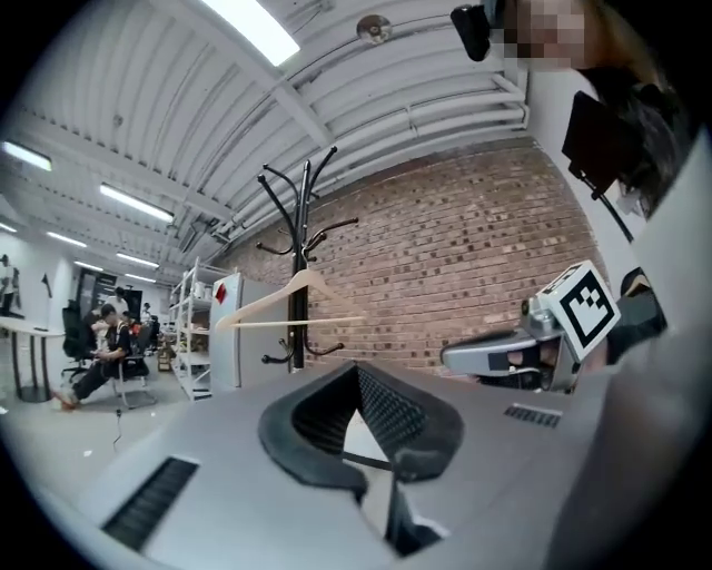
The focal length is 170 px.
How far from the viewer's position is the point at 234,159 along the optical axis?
4.844 ft

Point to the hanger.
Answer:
(257, 324)

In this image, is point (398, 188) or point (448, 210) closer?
point (448, 210)

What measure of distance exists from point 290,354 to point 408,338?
2.762 feet

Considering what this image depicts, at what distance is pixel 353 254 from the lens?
4.735ft

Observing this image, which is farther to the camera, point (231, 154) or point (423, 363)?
point (231, 154)

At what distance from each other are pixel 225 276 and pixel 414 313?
2.70 meters

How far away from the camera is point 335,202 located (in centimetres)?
172.1

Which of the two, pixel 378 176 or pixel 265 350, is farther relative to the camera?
pixel 378 176

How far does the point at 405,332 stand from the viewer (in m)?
1.10

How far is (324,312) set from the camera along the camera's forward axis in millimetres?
1443

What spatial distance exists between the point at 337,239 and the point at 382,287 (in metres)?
0.66

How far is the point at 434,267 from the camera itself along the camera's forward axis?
1.11 metres

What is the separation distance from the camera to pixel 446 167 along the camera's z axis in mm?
1205

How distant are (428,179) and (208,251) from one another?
4130 mm

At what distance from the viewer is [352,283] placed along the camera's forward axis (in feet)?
4.53

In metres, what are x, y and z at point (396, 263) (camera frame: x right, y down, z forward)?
(0.305, -0.154, 1.242)

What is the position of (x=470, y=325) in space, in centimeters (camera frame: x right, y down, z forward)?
(71.7, 26.5, 92.5)
